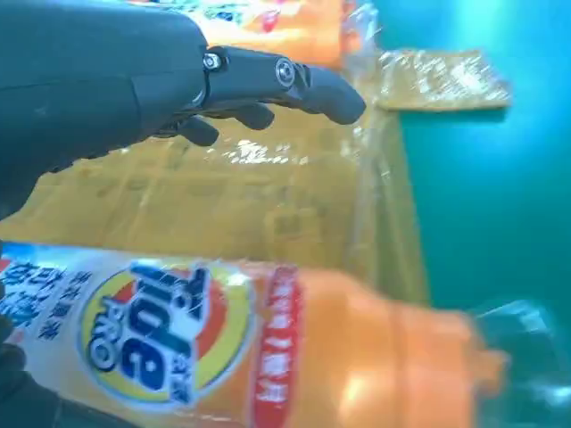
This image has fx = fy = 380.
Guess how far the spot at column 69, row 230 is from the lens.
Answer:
27.5 cm
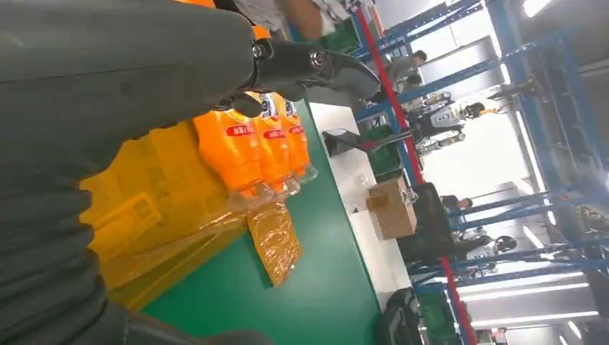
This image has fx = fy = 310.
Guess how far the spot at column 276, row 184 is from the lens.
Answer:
47.4 cm
